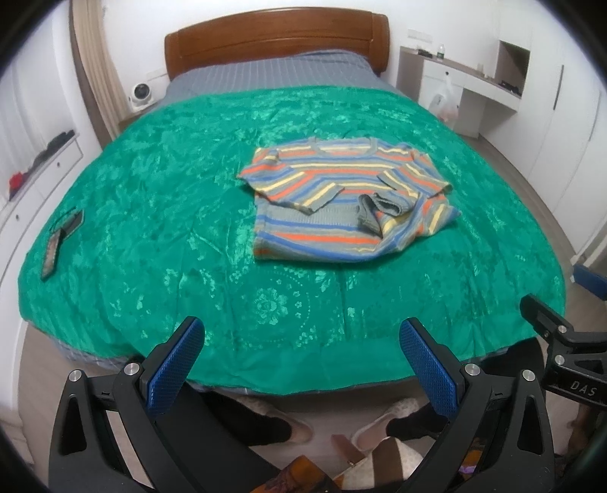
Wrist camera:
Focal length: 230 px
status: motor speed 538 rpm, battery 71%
Prompt: What's the camera depth reading for the spot at column 224, row 338? Report lengths in cm. Format: JSON
Response: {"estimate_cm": 27.3}

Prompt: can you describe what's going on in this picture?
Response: it's a bedroom seen from a gripper's camera, with a big bed covered in a shiny green patterned spread. a striped top is lying partly folded on the bed, and there are white cabinets and a desk around the room. someone's feet show near the bottom edge.

Prompt: Camera distance of the striped sweater @ column 342, row 201? Report lengths in cm. Format: JSON
Response: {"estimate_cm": 38.6}

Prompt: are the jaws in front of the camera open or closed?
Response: they're open, with a wide gap between the blue pads.

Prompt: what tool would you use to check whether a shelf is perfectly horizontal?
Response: a spirit level

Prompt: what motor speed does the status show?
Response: 538 rpm

Prompt: Find the depth of the spot at column 122, row 142. Report lengths in cm. Format: JSON
Response: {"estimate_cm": 71.3}

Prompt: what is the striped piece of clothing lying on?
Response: it's lying on the green cover on the bed.

Prompt: Work out how far the green bedspread @ column 190, row 212 is from the camera's viewpoint. Report lengths in cm. Format: JSON
Response: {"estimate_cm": 39.2}

